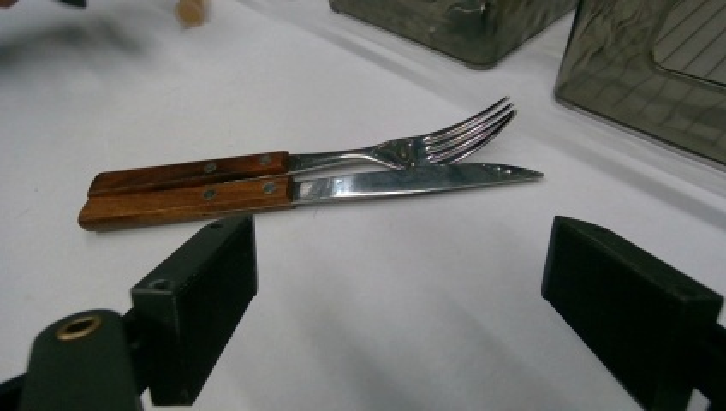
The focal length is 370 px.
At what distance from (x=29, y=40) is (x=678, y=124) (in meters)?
0.472

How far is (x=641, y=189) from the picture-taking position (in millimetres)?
148

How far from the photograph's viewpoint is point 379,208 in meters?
0.157

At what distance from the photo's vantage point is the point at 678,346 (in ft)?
0.199

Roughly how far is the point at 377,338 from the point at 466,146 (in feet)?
0.308

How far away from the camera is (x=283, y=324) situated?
0.131 m

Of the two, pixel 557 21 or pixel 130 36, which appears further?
pixel 130 36

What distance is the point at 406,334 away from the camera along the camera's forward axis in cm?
12.3

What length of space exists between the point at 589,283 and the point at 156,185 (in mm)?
172

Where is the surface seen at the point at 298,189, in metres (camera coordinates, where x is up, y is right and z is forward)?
(0.008, -0.028, 0.163)

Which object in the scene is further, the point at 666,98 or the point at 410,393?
the point at 666,98

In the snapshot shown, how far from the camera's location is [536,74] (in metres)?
0.203

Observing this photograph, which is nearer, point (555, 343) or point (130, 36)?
point (555, 343)

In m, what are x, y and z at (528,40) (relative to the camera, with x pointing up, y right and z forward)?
(0.101, 0.101, 0.225)

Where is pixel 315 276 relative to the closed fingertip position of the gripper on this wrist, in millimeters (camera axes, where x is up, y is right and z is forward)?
(-18, -26, 29)

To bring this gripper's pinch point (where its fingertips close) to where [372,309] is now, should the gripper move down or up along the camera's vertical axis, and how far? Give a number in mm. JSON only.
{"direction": "down", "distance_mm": 28}

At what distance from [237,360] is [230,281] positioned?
59mm

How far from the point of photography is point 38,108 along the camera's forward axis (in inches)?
9.87

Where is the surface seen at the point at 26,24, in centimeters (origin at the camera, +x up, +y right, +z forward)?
(17.2, -31.8, 35.1)

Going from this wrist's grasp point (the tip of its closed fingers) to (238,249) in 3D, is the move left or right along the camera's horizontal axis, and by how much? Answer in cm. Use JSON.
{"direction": "left", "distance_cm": 3.7}

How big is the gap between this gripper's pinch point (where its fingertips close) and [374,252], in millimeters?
33

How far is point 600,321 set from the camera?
0.076 meters

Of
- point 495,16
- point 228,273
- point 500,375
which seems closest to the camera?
point 228,273

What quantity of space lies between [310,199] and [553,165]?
106mm

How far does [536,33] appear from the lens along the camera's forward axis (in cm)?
22.4

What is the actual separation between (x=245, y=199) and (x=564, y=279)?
12.2 centimetres

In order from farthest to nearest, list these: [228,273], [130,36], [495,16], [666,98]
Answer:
[130,36] → [495,16] → [666,98] → [228,273]
